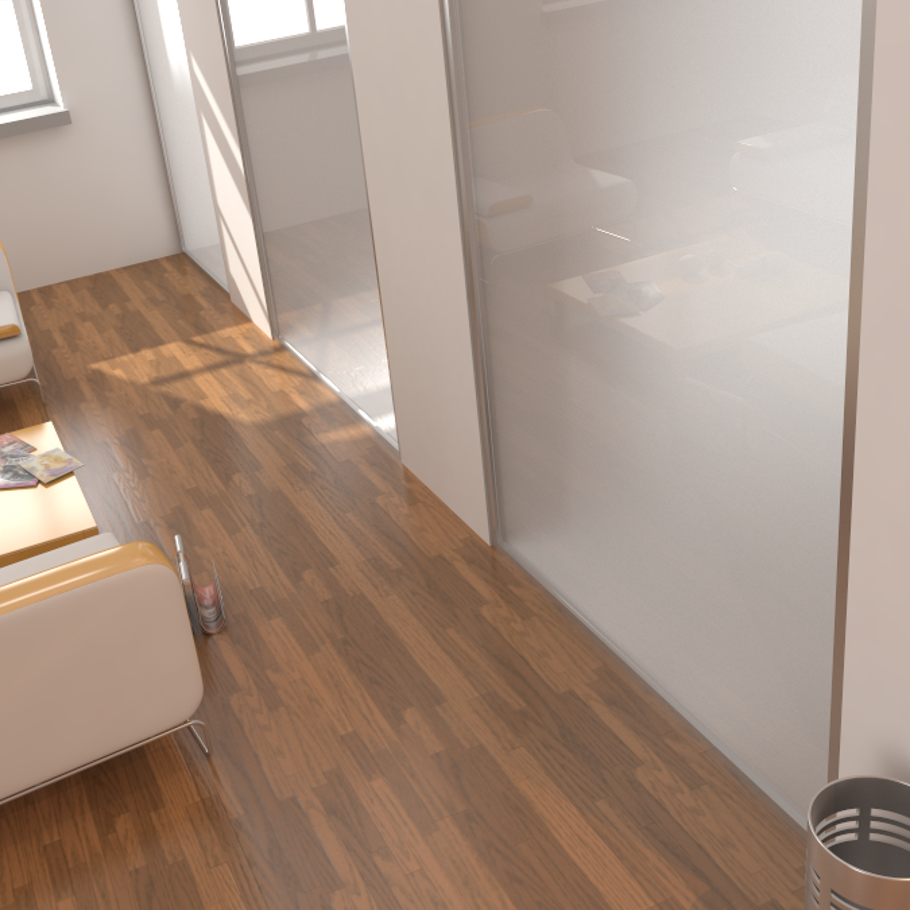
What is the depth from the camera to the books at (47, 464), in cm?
457.2
